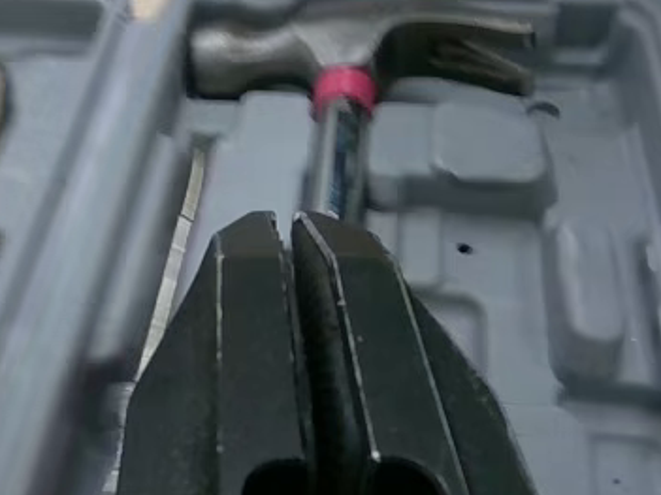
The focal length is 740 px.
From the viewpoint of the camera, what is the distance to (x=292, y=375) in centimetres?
6.4

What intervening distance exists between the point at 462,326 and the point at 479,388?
0.219 feet

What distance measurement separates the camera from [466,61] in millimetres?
173

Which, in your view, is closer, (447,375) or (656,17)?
(447,375)

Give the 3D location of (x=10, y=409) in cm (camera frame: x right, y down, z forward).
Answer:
(-5.2, 2.6, 11.3)

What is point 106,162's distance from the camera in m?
0.15

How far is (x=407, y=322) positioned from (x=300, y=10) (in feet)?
0.43

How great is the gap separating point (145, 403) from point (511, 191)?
102 mm

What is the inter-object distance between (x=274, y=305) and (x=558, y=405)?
2.73 inches

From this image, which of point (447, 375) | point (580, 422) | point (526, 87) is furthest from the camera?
point (526, 87)

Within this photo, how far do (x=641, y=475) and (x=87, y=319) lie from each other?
0.09m

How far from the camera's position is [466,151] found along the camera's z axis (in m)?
0.15

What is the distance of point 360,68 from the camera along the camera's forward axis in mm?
165

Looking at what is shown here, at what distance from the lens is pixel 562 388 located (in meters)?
0.12

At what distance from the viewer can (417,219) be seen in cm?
14.7

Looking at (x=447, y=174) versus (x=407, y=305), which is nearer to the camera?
(x=407, y=305)

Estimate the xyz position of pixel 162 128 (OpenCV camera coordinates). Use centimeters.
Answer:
(-3.7, -2.6, 16.0)

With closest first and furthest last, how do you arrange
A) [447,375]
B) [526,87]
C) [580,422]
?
[447,375]
[580,422]
[526,87]

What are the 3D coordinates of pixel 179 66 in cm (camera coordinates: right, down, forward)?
(-3.5, -4.2, 17.2)

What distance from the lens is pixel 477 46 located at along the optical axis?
17.7cm

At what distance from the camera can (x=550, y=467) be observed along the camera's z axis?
11.4 centimetres

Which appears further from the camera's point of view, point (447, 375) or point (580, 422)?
point (580, 422)
